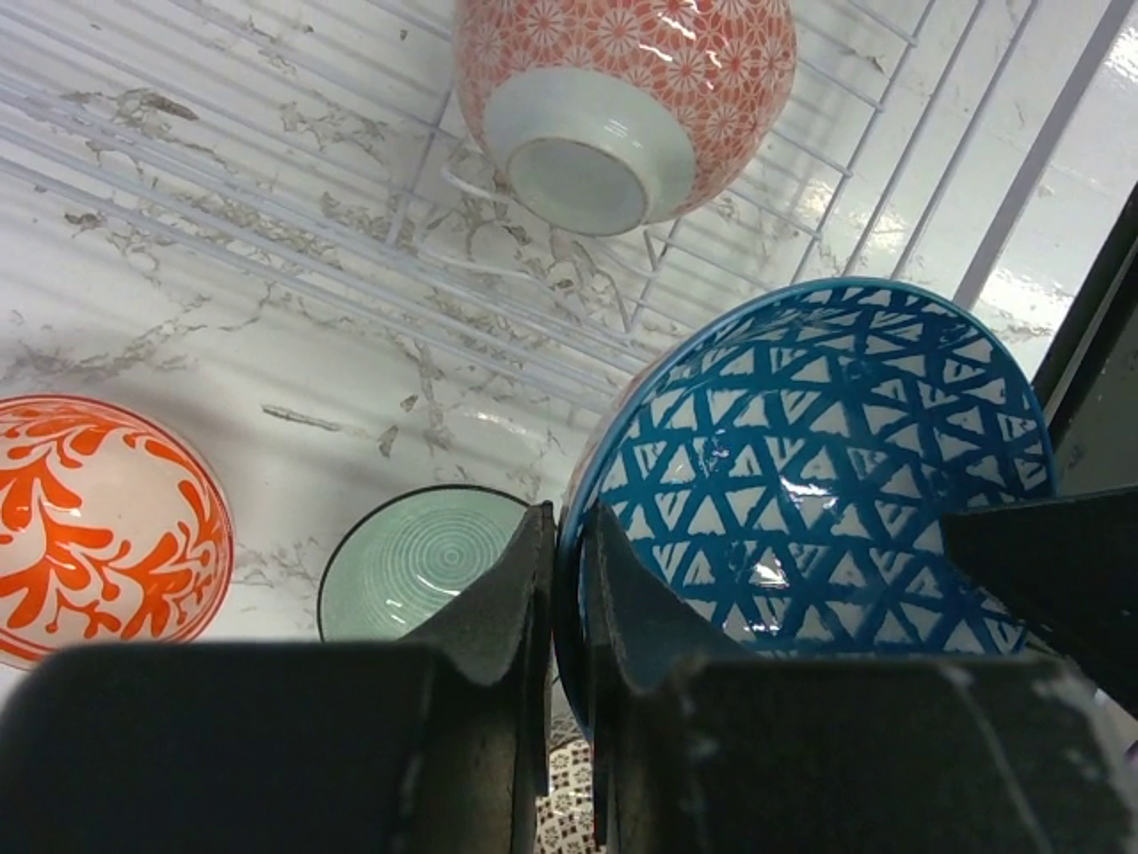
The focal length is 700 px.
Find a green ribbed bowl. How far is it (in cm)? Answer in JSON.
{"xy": [420, 547], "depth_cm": 32.7}
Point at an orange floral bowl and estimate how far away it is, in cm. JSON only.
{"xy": [116, 532], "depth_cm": 30.5}
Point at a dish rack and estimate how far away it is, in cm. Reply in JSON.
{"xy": [278, 137], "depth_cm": 28.7}
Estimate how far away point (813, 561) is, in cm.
18.9
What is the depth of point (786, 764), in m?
0.031
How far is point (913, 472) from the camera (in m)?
0.178
